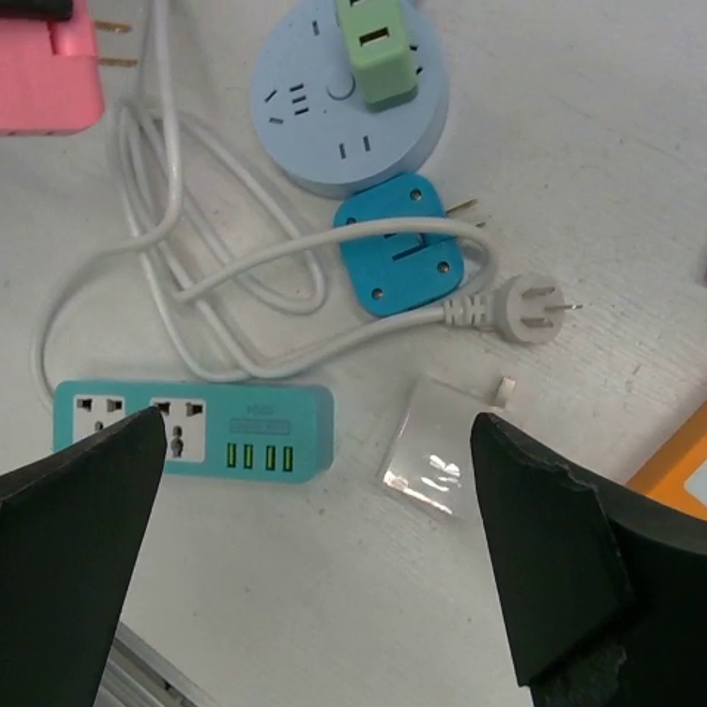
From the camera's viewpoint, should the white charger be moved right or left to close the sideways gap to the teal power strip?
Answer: left
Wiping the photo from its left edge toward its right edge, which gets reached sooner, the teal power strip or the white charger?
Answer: the teal power strip
